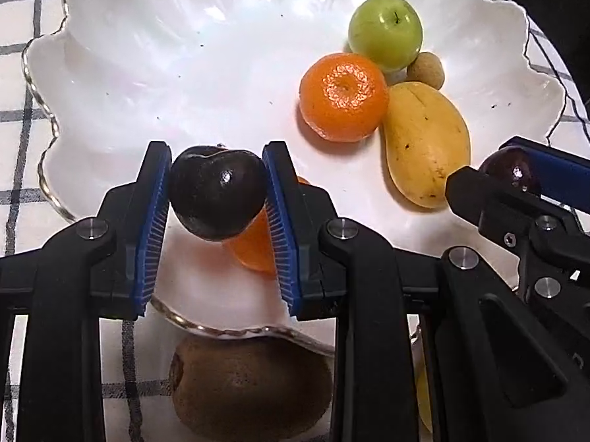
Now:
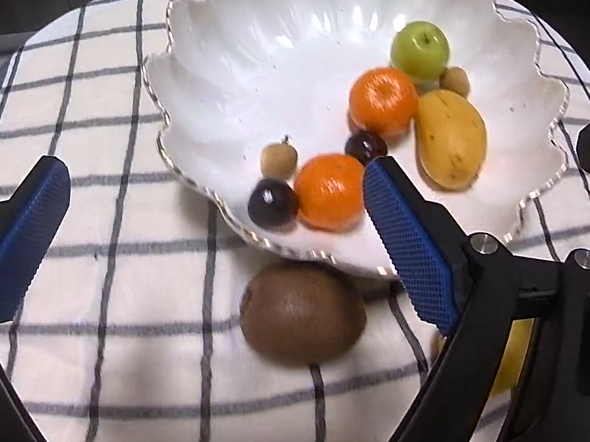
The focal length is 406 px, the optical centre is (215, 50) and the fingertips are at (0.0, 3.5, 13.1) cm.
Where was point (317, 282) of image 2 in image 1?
[268, 356]
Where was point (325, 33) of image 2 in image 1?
[265, 3]
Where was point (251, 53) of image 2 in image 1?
[173, 28]
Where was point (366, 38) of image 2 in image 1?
[316, 11]
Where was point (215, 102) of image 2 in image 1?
[124, 94]
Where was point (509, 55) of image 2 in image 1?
[493, 41]
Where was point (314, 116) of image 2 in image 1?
[252, 111]
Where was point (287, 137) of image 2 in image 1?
[219, 145]
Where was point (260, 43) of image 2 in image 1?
[184, 15]
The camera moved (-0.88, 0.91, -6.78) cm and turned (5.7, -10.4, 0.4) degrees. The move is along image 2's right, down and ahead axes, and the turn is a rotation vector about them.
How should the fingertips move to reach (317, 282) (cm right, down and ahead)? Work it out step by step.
Same point in image 1: (268, 356)
Lens distortion: too large to triangulate
Depth ≈ 16.3 cm
Right of the camera ≈ 4.7 cm
Down from the camera ≈ 10.8 cm
Offset = (right, down, depth) - fingertips = (4.7, 10.8, 16.3) - (0.0, 3.5, 13.1) = (4.7, 7.3, 3.2) cm
Would closing now pinch that exact spot? no
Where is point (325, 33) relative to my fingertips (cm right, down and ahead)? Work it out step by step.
Same point in image 1: (265, 3)
Lens distortion: too large to triangulate
Depth ≈ 34.0 cm
Right of the camera ≈ 9.4 cm
Down from the camera ≈ -1.5 cm
Offset = (right, down, depth) - fingertips = (9.4, -1.5, 34.0) - (0.0, 3.5, 13.1) = (9.4, -5.0, 20.9) cm
Would closing now pinch that exact spot? no
